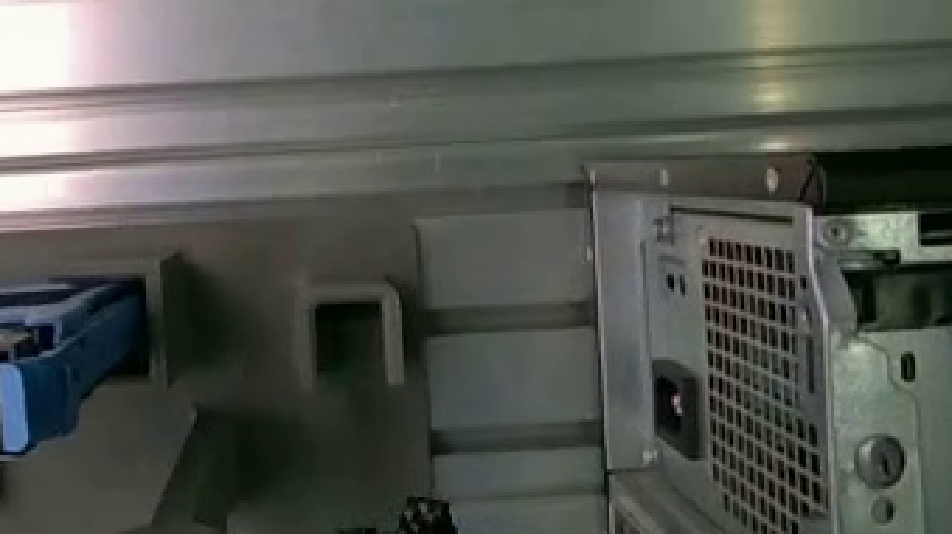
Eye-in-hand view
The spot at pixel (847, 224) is 17 cm above the table.
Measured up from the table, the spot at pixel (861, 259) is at 17 cm.
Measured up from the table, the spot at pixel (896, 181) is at 17 cm.
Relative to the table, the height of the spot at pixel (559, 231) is 0 cm.
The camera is 37 cm above the table.
